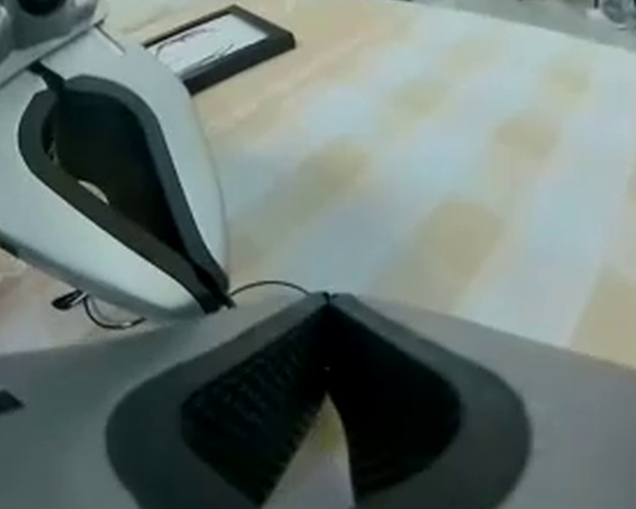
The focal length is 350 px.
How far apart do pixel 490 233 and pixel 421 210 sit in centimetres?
3.1

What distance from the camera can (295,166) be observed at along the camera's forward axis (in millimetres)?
180

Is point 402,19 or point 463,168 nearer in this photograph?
point 463,168

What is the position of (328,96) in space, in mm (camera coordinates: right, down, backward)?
(6, -100, -207)

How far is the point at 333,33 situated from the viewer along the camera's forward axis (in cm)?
25.8

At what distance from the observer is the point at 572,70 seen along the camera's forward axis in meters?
0.171

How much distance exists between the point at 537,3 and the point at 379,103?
2.603 metres

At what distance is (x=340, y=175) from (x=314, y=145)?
0.029m

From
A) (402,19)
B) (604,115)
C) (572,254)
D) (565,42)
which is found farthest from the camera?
(402,19)

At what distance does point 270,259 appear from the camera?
0.506 feet

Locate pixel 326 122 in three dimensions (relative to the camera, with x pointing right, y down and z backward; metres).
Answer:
(0.004, -0.076, -0.194)

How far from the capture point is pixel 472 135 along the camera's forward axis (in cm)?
16.4

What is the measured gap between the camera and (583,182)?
0.441ft

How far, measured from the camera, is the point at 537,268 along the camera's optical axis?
0.124 m

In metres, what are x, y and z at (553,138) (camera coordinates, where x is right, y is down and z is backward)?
(0.122, -0.051, -0.150)

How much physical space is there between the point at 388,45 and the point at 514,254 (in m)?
0.191

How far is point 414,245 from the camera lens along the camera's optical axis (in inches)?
5.60

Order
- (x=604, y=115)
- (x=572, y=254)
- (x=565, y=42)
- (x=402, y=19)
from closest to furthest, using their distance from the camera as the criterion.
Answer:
1. (x=572, y=254)
2. (x=604, y=115)
3. (x=565, y=42)
4. (x=402, y=19)

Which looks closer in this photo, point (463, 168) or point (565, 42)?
point (463, 168)

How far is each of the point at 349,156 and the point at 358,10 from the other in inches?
8.32

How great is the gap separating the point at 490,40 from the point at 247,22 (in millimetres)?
237

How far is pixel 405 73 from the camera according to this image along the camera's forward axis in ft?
0.671
